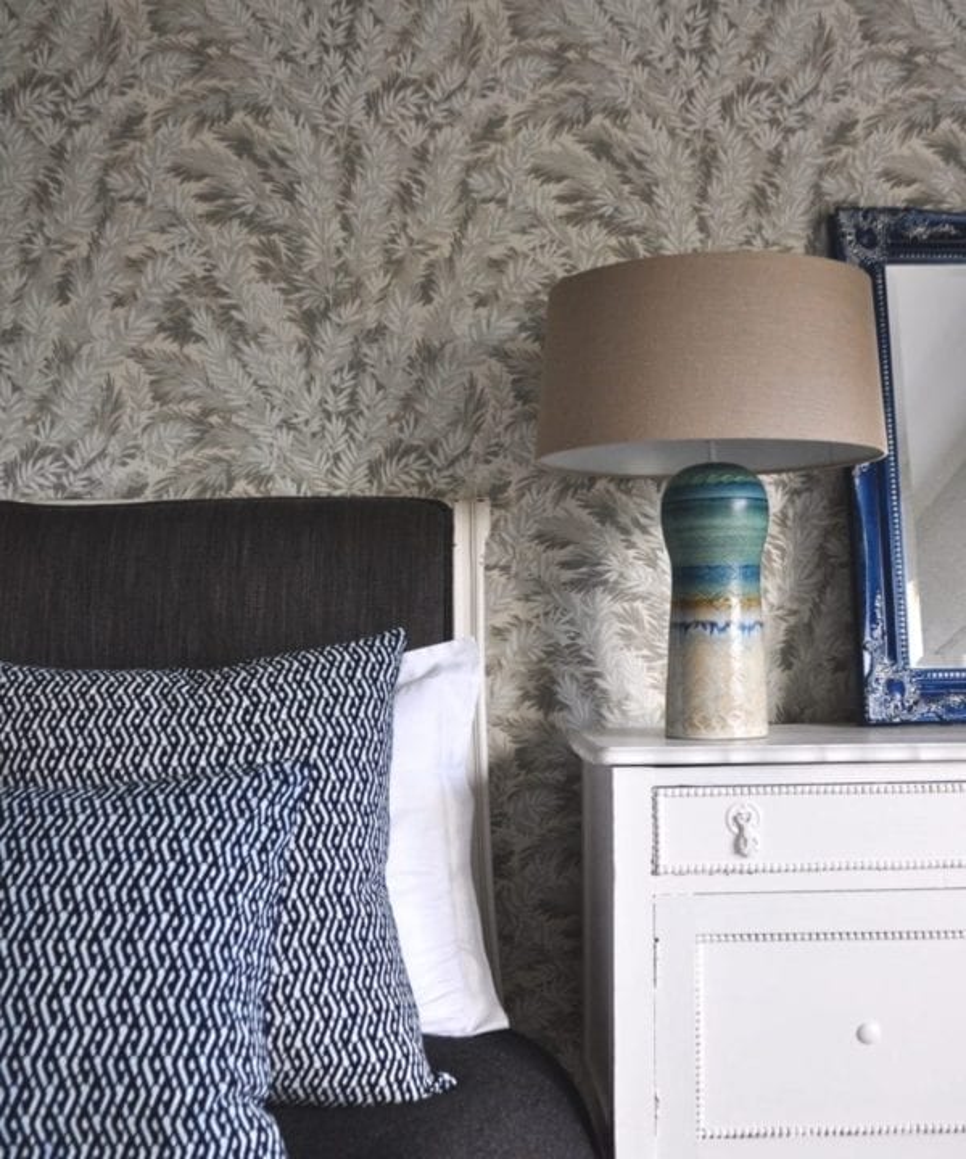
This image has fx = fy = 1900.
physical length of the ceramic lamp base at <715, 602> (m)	0.35
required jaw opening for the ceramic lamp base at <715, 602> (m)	0.11
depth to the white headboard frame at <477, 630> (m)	2.61
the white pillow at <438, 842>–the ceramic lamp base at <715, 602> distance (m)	0.46
